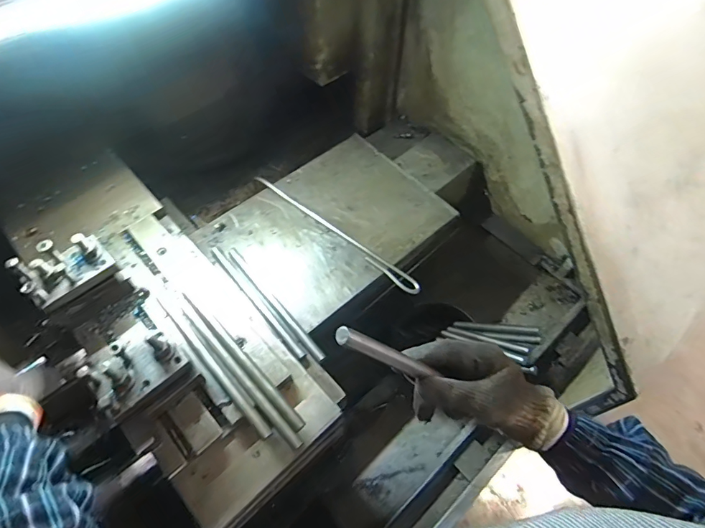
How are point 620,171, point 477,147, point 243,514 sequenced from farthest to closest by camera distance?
point 477,147 > point 243,514 > point 620,171

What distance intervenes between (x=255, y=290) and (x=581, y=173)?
1.692 ft

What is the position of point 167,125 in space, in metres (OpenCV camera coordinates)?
(-0.452, -0.340, 1.072)

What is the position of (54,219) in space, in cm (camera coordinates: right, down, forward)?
(-47.6, -7.2, 70.0)

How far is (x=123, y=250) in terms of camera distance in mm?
662

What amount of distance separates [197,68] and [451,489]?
103.6cm

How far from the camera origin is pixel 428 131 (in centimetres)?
104.6

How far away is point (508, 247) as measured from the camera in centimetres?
104.0

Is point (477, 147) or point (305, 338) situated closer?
point (305, 338)

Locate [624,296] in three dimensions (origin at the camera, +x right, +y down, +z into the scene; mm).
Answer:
(248, 30, 400)

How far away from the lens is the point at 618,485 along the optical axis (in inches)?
15.37

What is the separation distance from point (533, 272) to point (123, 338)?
0.85 meters

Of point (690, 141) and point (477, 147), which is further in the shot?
point (477, 147)

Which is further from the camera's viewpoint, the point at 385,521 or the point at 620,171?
the point at 385,521

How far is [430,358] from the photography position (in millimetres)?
416

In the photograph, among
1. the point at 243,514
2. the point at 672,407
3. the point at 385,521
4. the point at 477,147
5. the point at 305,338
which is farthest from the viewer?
the point at 672,407

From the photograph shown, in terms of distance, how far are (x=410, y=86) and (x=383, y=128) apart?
11.4cm

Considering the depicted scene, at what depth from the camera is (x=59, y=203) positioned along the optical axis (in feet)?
2.35

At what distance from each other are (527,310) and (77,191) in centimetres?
92.6

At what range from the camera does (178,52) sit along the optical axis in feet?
3.24

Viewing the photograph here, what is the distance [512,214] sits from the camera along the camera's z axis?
3.343 ft

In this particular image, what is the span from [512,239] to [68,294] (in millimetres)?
883

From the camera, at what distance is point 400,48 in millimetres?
961
